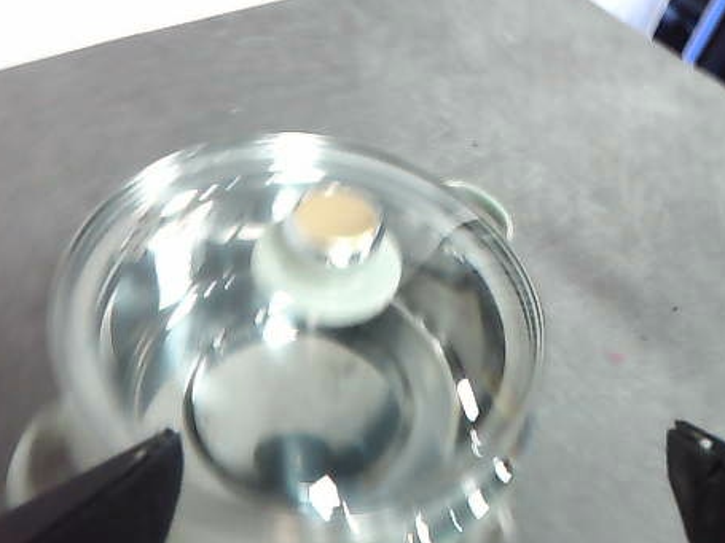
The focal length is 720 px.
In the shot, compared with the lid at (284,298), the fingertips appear lower.
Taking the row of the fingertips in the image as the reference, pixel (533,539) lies below it.
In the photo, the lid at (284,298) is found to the left of the gripper.
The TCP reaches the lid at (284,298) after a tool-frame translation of 64 mm left, 41 mm down and 194 mm forward.
